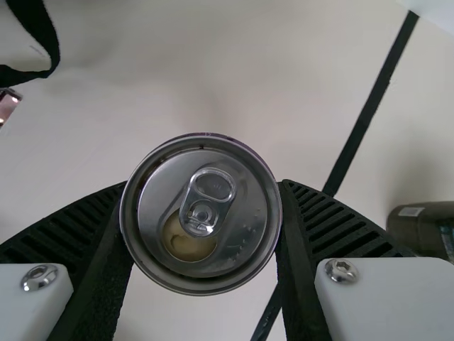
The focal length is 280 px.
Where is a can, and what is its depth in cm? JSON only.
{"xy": [201, 206], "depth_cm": 9.0}
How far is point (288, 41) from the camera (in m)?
0.38
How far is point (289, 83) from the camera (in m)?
0.37
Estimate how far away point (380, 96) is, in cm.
38.3
